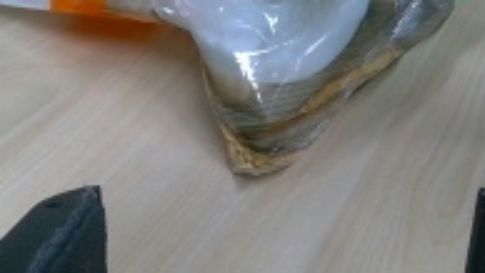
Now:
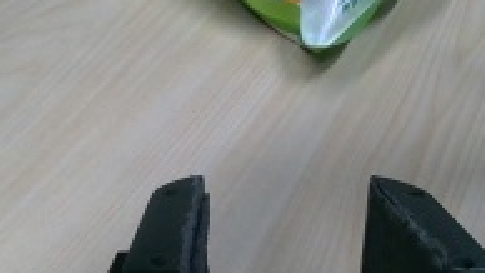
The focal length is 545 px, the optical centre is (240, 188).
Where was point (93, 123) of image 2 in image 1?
[153, 120]
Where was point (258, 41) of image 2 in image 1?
hidden
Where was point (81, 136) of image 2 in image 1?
[141, 132]
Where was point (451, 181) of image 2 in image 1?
out of view
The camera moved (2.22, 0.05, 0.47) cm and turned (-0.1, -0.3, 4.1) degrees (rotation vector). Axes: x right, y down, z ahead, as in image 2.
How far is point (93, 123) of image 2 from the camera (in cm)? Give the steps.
Match in image 1: (153, 120)
Lens distortion: small
Without the rotation = (153, 120) rotated by (0.1, 0.3, -4.1) degrees = (151, 125)
Disparity in x = 151 - 93 = 58 px
Pixels from centre = 151 - 240 = -89 px
Depth = (focal length * move right - pixels from centre * move ahead) / disparity = (545 * 2.22 - (-89) * 0.47) / 58 = (1209.9 - (-41.83)) / 58 = 1251.73 / 58 = 21.6 cm
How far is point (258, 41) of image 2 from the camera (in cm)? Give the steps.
Match in image 1: hidden, so can't triangulate
Depth by eye ~ 25.9 cm
